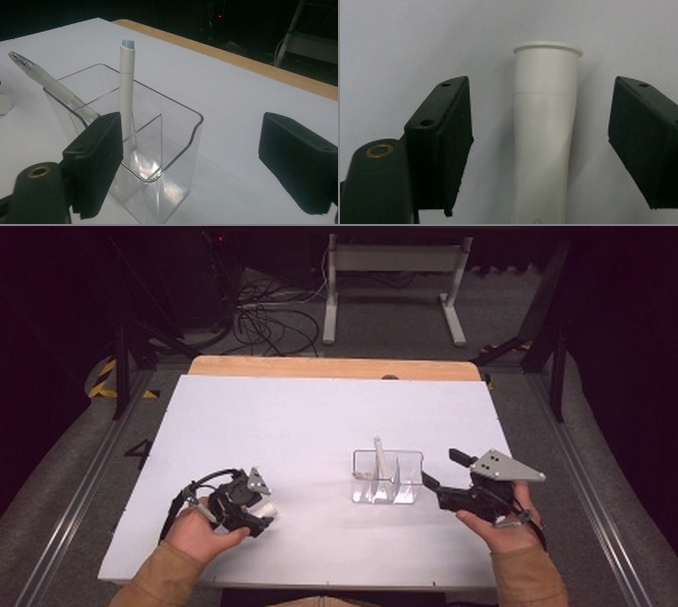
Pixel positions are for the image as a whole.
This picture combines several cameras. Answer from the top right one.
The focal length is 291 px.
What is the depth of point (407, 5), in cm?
13.5
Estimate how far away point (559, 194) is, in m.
0.105
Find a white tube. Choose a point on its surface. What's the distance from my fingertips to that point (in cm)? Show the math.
Where the fingertips would meet: pixel (547, 117), depth ≈ 11.2 cm
White tube: pixel (542, 152), depth ≈ 10.4 cm
Forward = object depth - fingertip depth = 10.4 - 11.2 = -0.8 cm
Right of the fingertips ≈ -0.3 cm
Down from the fingertips ≈ 1.3 cm
Distance = √(forward² + right² + down²) = √((-0.8)² + (-0.3)² + 1.3²) = 1.6 cm
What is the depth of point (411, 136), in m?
0.072
